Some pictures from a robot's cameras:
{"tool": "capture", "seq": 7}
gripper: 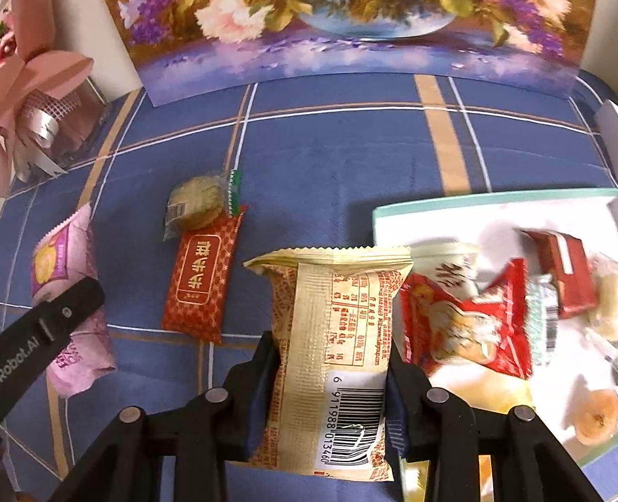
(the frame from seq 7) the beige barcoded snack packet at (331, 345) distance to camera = 92 mm.
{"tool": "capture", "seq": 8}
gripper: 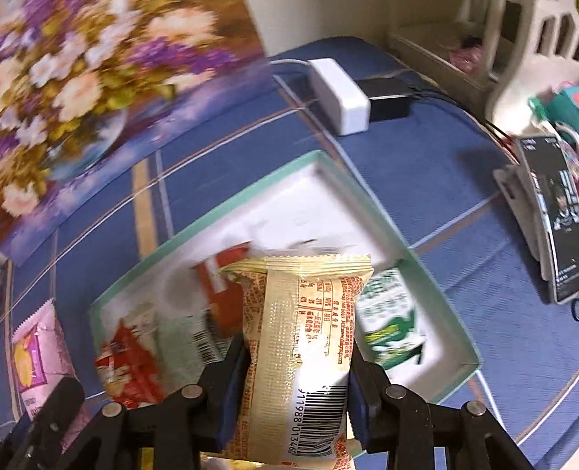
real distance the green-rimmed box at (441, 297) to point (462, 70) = 373 mm.
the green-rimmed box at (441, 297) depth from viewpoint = 176 mm.
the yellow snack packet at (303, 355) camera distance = 86 mm.
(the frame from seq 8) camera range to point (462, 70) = 310 mm.
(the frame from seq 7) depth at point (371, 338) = 94 mm.
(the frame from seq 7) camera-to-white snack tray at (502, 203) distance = 204 mm.
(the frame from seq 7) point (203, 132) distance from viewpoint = 312 mm.
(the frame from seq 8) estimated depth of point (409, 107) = 281 mm.
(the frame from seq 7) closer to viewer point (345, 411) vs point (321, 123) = Point (345, 411).
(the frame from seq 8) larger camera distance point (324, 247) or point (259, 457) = Point (324, 247).
